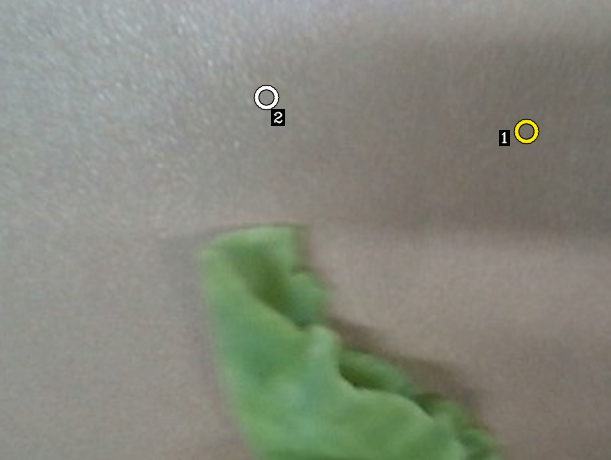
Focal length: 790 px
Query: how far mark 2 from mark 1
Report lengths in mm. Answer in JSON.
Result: {"value_mm": 42}
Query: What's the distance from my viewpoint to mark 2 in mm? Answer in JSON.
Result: {"value_mm": 132}
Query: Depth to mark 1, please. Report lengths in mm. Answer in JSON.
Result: {"value_mm": 125}
